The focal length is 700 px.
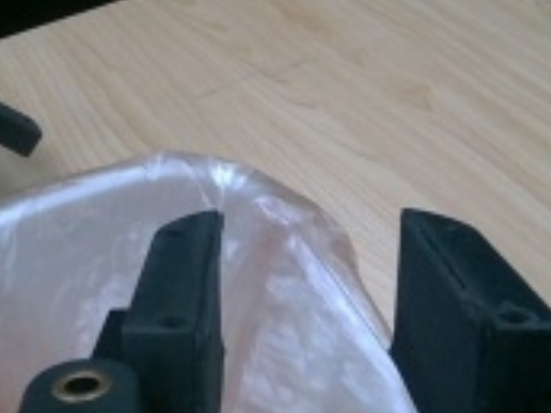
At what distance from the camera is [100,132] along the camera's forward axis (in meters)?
0.458

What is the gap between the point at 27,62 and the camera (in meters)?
0.514

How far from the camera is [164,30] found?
54.2cm

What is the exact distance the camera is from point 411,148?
1.448 feet

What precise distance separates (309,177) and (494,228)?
11.0 centimetres

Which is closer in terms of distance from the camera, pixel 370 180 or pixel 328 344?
pixel 328 344

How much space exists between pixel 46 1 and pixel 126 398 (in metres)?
1.046

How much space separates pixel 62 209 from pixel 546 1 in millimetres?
495

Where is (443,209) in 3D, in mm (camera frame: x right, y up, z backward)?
(96, -2, -405)

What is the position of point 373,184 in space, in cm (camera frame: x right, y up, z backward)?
(5.8, 1.3, -42.0)

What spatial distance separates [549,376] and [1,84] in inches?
19.27

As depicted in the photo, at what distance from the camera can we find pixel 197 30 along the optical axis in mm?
541

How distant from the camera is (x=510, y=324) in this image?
0.074 m

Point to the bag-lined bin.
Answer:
(52, 360)

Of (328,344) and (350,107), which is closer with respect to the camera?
(328,344)

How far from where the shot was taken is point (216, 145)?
44.5 centimetres

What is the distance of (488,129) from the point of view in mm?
454

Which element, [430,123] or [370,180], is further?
[430,123]
